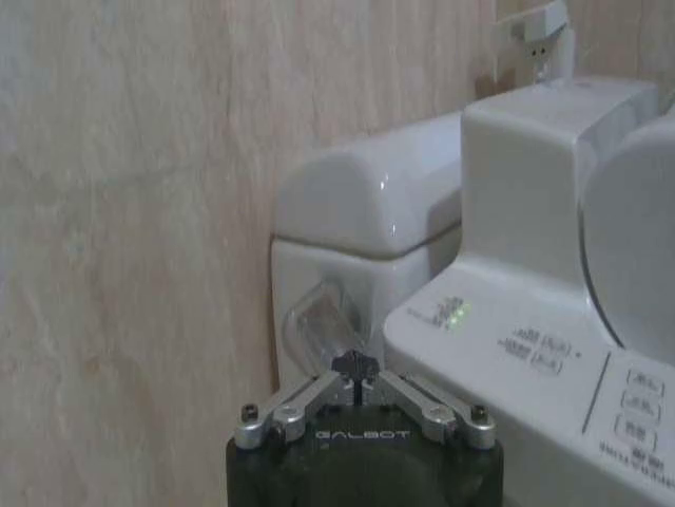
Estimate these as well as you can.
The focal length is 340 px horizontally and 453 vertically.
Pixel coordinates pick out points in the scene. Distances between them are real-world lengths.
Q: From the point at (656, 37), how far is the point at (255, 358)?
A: The distance is about 33.4 in.
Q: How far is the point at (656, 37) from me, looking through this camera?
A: Roughly 25.7 in from the viewpoint.
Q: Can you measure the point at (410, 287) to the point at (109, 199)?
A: About 10.3 in, straight-line.
